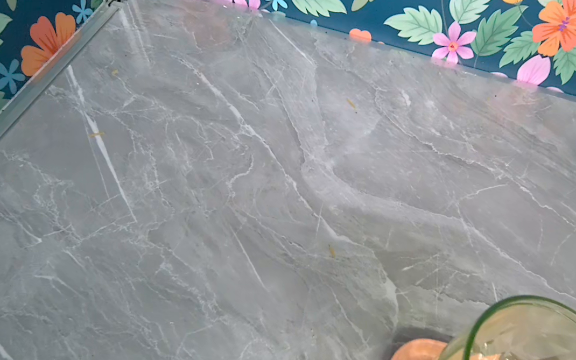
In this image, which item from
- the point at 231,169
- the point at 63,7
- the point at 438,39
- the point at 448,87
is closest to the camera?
the point at 231,169

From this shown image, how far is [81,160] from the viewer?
38.1 centimetres

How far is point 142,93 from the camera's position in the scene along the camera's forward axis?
0.431 meters

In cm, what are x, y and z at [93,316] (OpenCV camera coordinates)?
(-14.2, 9.8, 30.2)

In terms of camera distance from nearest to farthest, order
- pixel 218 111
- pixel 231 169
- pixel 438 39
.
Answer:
pixel 231 169 → pixel 218 111 → pixel 438 39

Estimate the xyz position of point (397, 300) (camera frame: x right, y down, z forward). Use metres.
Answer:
(0.096, 0.099, 0.300)

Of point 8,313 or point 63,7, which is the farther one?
point 63,7

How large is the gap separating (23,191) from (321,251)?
26.2cm

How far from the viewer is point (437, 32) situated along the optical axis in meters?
0.484

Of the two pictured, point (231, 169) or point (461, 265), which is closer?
point (461, 265)

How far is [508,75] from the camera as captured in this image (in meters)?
0.490

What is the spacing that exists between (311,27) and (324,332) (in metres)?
0.384

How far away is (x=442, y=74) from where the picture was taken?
18.27 inches

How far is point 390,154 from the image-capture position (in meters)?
0.388

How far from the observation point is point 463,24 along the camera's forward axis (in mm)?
464

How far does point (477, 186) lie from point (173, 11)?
1.409 feet

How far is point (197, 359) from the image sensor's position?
0.923 feet

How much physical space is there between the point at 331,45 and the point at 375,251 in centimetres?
28.0

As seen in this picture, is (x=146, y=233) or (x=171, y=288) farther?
(x=146, y=233)

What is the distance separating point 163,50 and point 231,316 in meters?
0.312

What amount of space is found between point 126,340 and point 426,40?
1.577ft

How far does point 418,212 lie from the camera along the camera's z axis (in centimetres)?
34.7

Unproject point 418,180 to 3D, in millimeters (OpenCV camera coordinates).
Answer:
(141, 1, 369)
